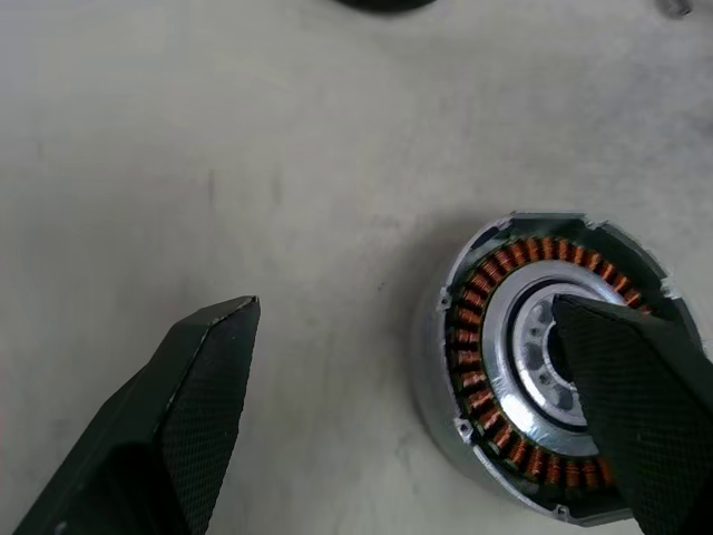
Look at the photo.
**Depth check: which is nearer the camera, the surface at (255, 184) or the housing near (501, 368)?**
housing near (501, 368)

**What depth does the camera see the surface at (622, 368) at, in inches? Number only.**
3.0

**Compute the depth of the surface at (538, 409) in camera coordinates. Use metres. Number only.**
0.125

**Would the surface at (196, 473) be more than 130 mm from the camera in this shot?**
No.

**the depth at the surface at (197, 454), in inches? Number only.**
2.7

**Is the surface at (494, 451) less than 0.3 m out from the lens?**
Yes.

